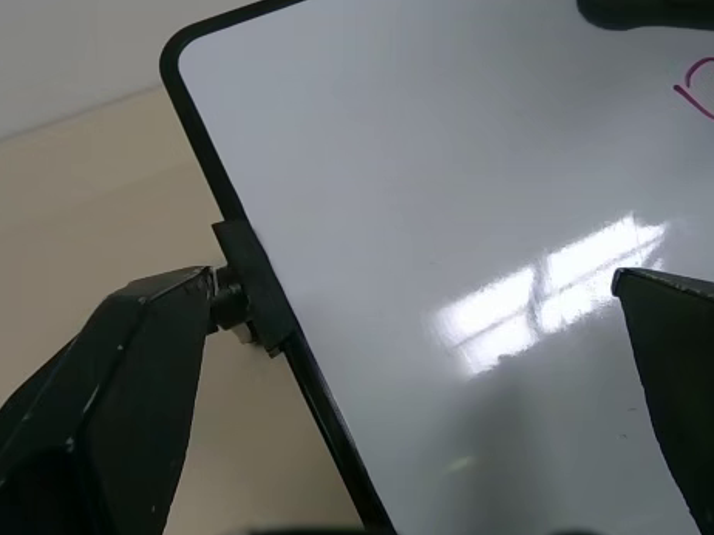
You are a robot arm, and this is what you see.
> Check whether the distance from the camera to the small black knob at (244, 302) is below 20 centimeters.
yes
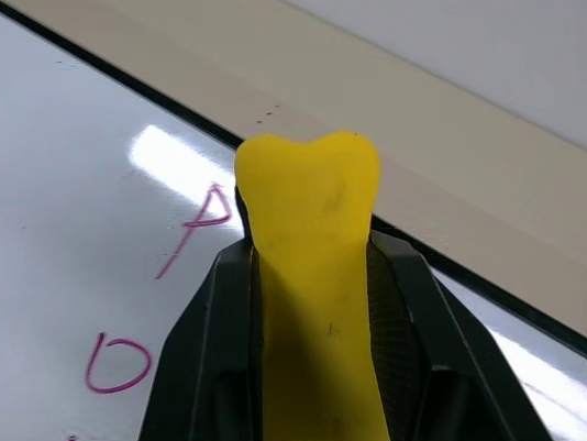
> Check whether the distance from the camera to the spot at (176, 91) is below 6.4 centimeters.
no
